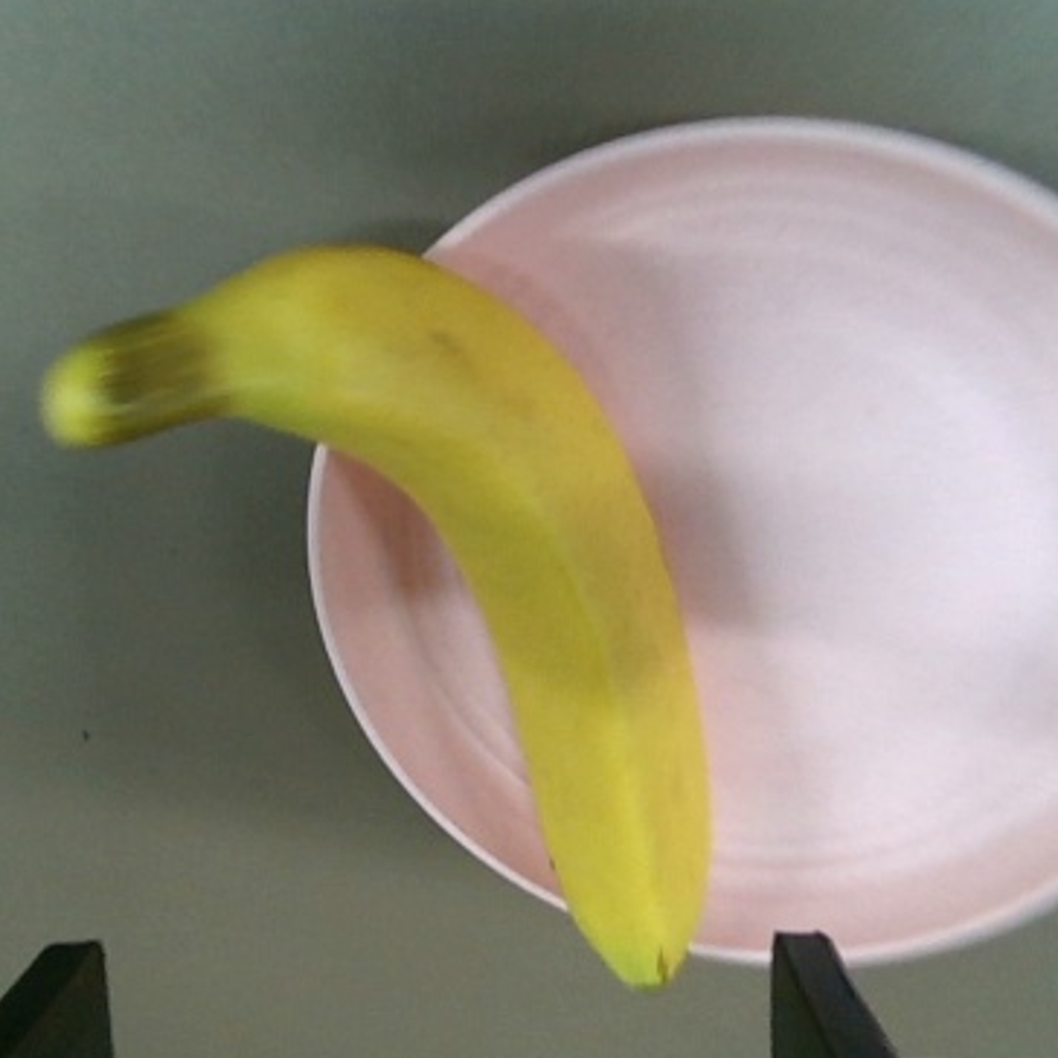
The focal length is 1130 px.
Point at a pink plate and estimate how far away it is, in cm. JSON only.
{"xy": [951, 463], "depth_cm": 24.2}
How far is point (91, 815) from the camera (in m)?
0.36
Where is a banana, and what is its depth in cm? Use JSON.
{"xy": [364, 353], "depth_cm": 20.3}
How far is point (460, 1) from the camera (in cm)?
23.5
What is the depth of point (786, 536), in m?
0.26
